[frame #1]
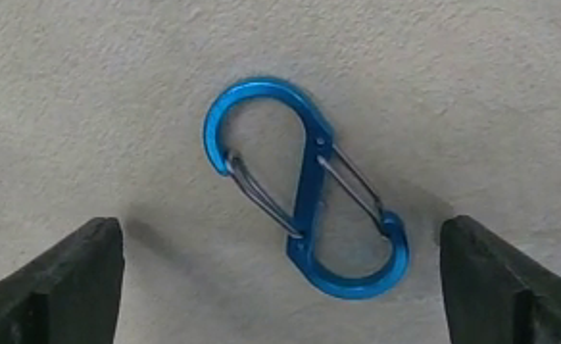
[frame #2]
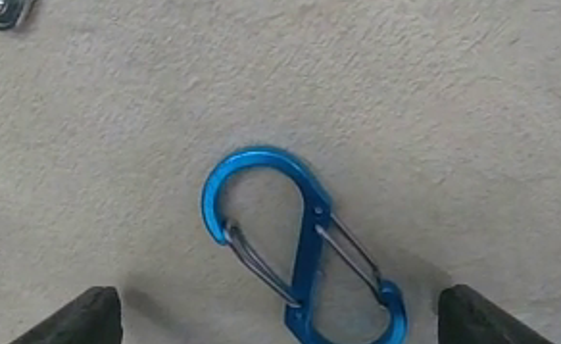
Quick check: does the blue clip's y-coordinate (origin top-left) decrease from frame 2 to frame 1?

yes

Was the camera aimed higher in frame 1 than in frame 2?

no

